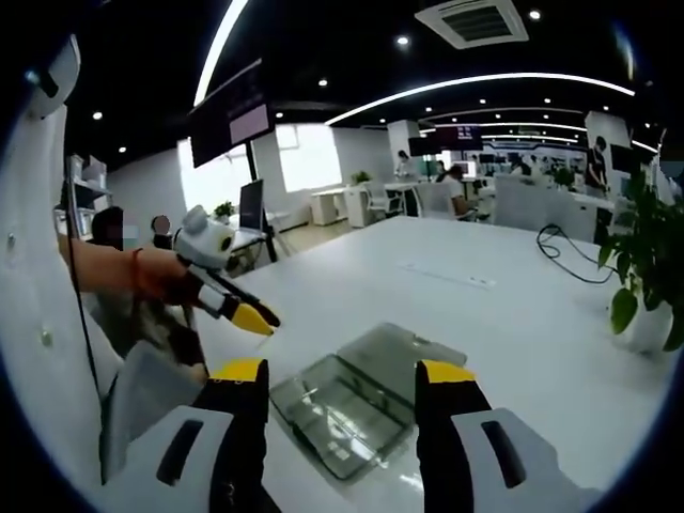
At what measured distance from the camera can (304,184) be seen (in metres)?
5.211

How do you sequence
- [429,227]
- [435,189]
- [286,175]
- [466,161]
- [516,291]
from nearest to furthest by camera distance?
[516,291]
[429,227]
[435,189]
[466,161]
[286,175]

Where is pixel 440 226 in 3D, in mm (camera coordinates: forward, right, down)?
(1006, 471, -169)

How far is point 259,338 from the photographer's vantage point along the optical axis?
43.9 centimetres

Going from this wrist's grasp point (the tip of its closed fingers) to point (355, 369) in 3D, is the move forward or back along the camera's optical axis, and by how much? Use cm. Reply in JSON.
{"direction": "forward", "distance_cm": 15.7}

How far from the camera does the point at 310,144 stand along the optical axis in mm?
5151

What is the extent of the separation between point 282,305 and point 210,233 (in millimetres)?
337

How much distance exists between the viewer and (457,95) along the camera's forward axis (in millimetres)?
3729

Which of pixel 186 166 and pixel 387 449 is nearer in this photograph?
pixel 387 449

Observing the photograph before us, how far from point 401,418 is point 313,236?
4137mm

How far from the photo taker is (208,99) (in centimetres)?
76.3

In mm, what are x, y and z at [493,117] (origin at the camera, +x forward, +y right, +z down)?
(4255, 4164, -3996)

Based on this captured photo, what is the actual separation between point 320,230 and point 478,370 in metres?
4.556

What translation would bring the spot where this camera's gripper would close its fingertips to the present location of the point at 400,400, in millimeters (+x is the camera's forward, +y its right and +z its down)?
(96, 63, 100)

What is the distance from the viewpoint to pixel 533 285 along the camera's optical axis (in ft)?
1.344

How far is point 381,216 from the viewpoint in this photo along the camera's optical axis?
4058mm

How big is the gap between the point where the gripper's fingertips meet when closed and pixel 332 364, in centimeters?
20.1

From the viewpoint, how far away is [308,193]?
530.0cm

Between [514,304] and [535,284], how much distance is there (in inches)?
4.90

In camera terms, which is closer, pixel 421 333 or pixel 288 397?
pixel 288 397

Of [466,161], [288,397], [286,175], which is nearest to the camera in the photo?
[288,397]

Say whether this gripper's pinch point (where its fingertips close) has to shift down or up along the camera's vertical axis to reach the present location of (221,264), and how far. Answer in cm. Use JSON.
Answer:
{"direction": "up", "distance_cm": 5.7}

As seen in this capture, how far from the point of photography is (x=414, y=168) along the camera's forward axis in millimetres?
3900

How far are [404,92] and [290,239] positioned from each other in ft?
12.627

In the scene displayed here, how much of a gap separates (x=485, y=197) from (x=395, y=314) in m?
2.423

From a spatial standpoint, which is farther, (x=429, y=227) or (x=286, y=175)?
(x=286, y=175)

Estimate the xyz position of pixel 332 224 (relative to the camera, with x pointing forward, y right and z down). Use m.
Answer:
(4.976, -0.219, -0.807)
